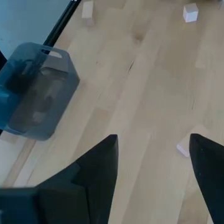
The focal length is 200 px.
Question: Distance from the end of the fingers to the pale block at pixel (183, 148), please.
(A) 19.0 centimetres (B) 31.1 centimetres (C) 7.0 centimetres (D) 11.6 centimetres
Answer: B

